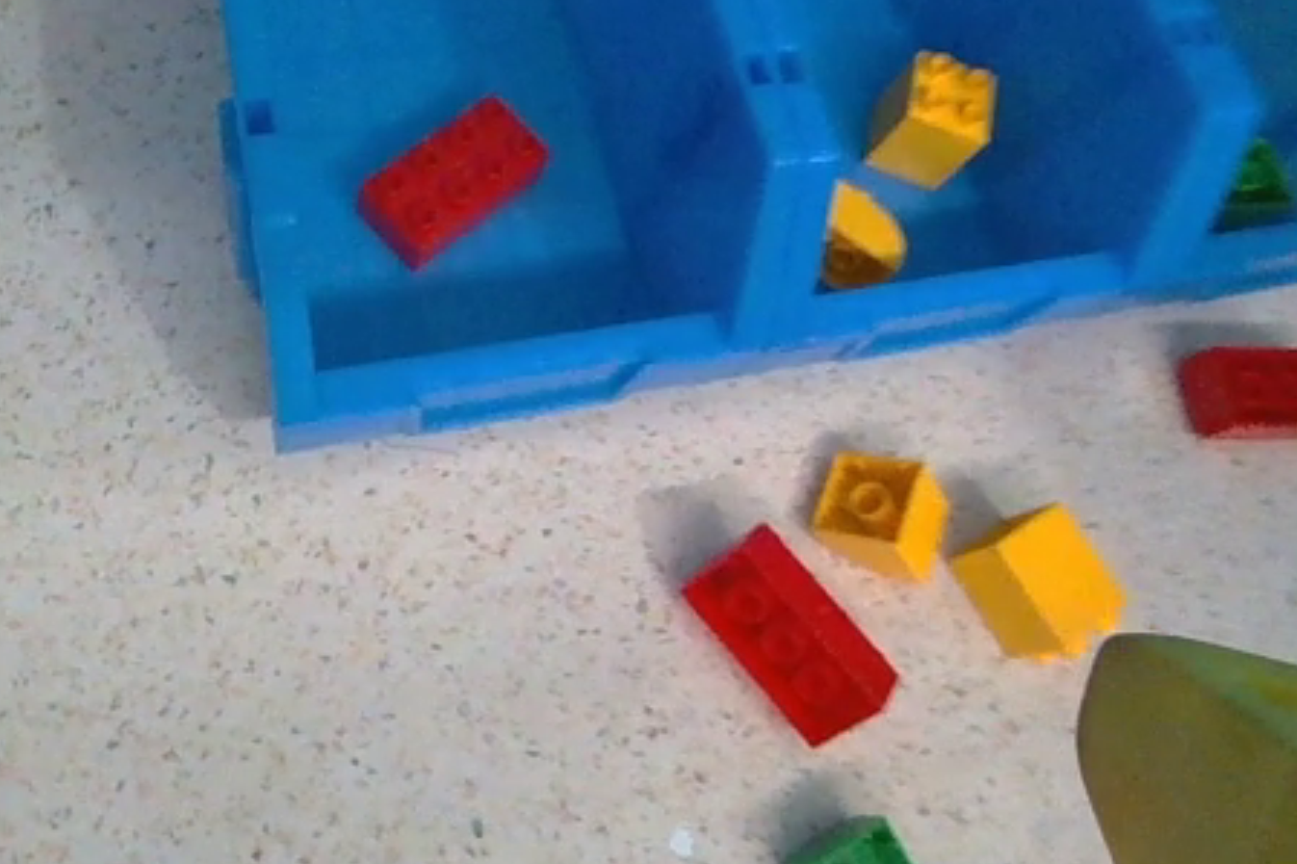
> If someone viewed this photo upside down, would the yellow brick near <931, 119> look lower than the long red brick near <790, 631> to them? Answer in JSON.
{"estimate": "yes"}
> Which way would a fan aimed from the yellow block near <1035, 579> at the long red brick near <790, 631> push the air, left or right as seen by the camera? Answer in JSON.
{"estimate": "left"}
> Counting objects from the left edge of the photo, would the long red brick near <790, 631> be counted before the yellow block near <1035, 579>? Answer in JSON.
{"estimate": "yes"}
